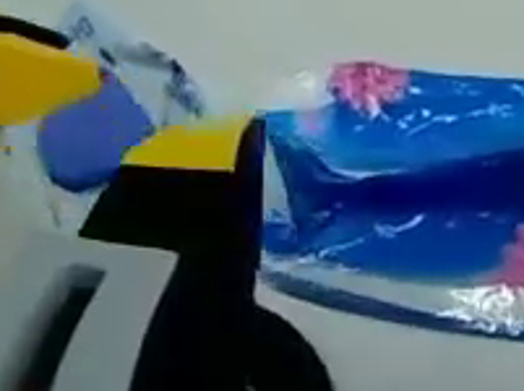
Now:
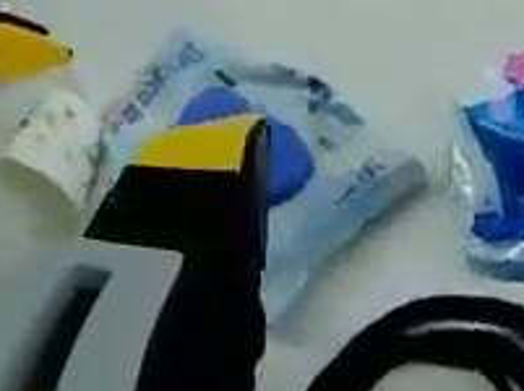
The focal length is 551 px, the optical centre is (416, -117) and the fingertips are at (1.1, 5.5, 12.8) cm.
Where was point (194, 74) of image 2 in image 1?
[84, 49]
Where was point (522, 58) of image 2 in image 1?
[350, 68]
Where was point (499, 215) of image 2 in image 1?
[288, 227]
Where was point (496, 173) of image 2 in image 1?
[287, 186]
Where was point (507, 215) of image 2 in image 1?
[297, 228]
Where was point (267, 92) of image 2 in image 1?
[141, 74]
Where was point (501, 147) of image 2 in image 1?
[293, 161]
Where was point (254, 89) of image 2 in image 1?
[131, 71]
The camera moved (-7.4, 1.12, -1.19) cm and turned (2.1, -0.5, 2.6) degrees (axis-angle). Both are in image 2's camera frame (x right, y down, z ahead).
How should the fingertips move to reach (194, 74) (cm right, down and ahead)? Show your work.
In image 1: (84, 49)
Lens distortion: too large to triangulate
Depth ≈ 32.8 cm
Right of the camera ≈ -14.7 cm
Down from the camera ≈ 12.7 cm
From the fingertips = (right, down, depth) - fingertips = (-14.7, 12.7, 32.8) - (1.1, 5.5, 12.8) = (-15.8, 7.2, 20.0) cm
Between the fingers? no
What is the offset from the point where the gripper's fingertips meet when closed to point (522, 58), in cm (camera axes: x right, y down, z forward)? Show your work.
In image 1: (350, 68)
Lens distortion: small
Corrected for the turn = (350, 68) rotated by (-2.1, 0.5, -2.6) degrees = (363, 93)
Disparity in x = 363 - 522 = -159 px
Pixels from centre = 363 - 416 = -53 px
Depth = (focal length × move right - pixels from centre × move ahead) / disparity = (551 × (-7.4) - (-53) × (-1.19)) / (-159) = (-4077.4 - 63.07) / (-159) = -4140.47 / (-159) = 26.0 cm
Right of the camera ≈ 5.3 cm
Down from the camera ≈ 8.7 cm
From the fingertips = (right, down, depth) - fingertips = (5.3, 8.7, 26.0) - (1.1, 5.5, 12.8) = (4.2, 3.2, 13.2) cm
Between the fingers? no
